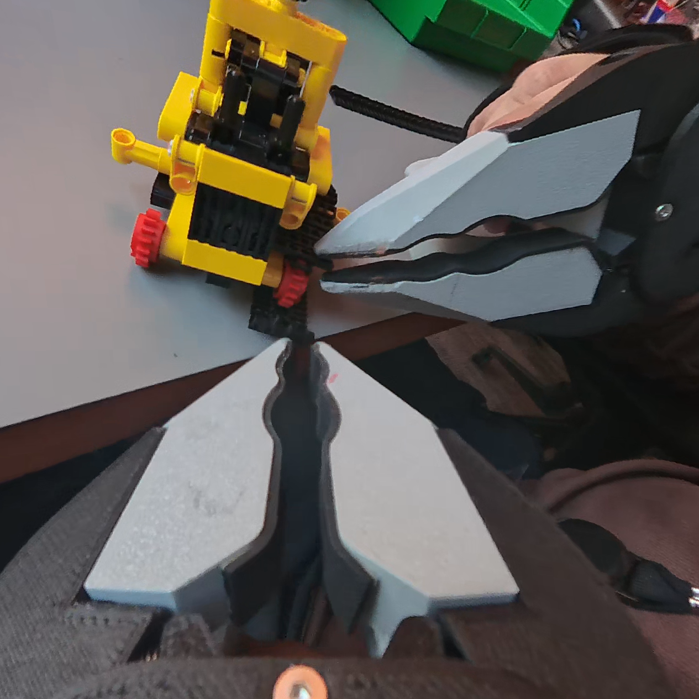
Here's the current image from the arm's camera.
From point (680,437), how far is the long black strip at (394,114)? I need it in centimeters. Answer in a sentence.
Between point (680,437) and the long black strip at (394,114), the distance is 31.7 centimetres.
From point (638,414), how far is point (640,114)? I need it in centimeters. Answer in a sentence.
Between point (638,414) and point (640,114), the distance is 28.8 centimetres.
From point (270,385), how far is point (600,124)? I need it in centimeters. Answer in a sentence.
Between point (270,385) and point (600,124), the distance is 12.5 centimetres.
From point (394,344), how far is point (333,18)? I need it in centimeters. Answer in a sentence.
Between point (394,344) and point (333,18), the distance is 33.7 centimetres.
Estimate the camera's range to the long black strip at (394,114). I need it in centimeters. Answer in a sentence.
The estimated depth of the long black strip at (394,114) from the camera is 32.7 centimetres.
Looking at this photo, would you say point (680,437) is nearer to the camera than point (270,385)? Reply YES or NO.
NO
Say whether point (394,344) is located less than 12 centimetres from the camera that shot this. Reply YES or NO.
NO
